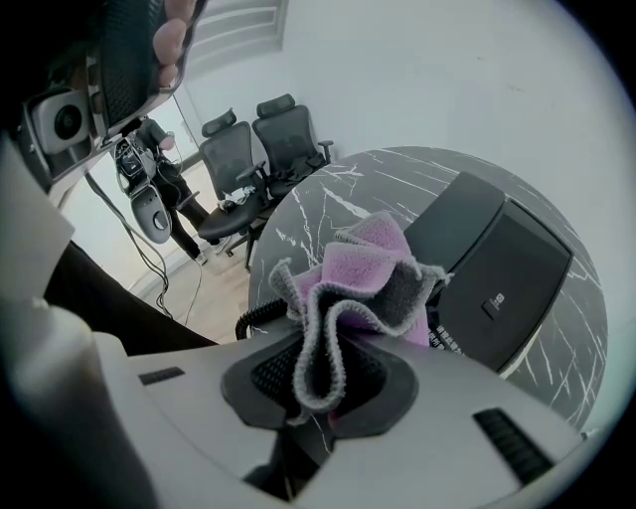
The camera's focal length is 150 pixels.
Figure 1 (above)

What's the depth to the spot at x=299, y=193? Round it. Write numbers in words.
thirty-four centimetres
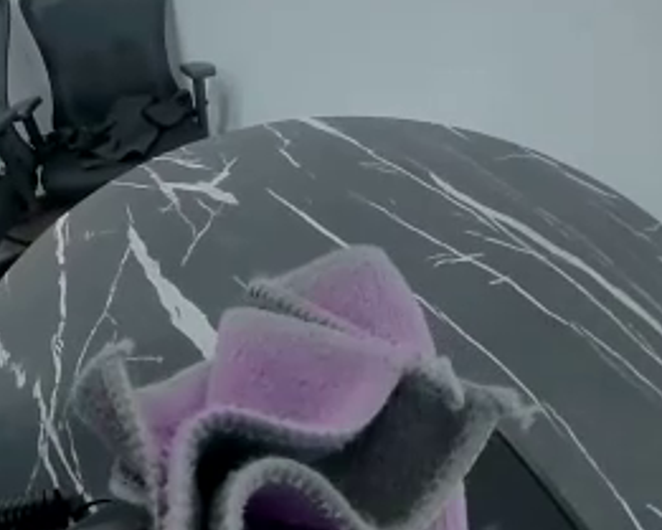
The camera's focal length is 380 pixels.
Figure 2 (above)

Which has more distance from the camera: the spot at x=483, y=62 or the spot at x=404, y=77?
the spot at x=404, y=77
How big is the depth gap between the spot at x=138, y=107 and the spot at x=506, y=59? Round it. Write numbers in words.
fifty-seven centimetres
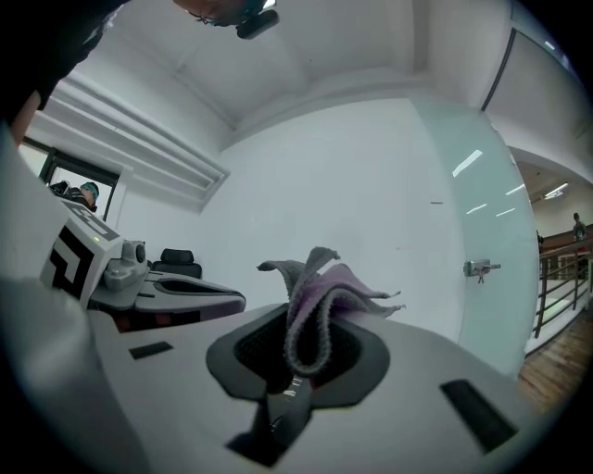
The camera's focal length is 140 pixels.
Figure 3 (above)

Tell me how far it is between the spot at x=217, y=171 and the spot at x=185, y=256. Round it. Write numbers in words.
one hundred three centimetres
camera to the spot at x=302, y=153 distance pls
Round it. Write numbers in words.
one hundred ten centimetres
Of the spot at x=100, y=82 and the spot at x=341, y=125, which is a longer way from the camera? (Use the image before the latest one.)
the spot at x=100, y=82
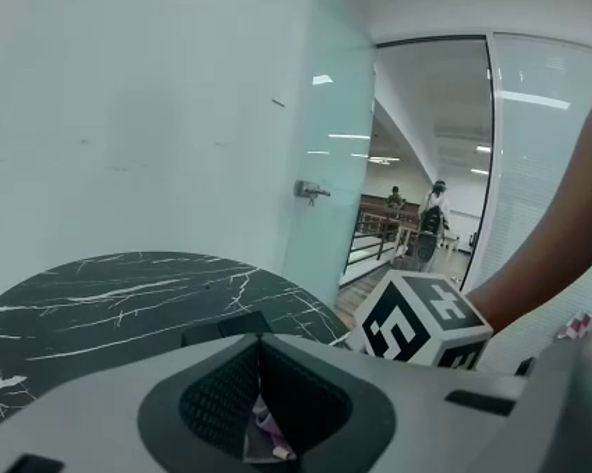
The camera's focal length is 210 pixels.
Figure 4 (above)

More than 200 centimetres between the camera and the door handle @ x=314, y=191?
no
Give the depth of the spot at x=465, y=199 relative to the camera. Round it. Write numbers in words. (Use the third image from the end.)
forty-two centimetres
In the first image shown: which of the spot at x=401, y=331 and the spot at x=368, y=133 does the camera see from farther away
the spot at x=368, y=133
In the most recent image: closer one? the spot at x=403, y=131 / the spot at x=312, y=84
the spot at x=312, y=84
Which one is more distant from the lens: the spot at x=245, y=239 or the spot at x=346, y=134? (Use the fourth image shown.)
the spot at x=346, y=134
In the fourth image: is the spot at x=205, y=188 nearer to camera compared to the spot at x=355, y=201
yes
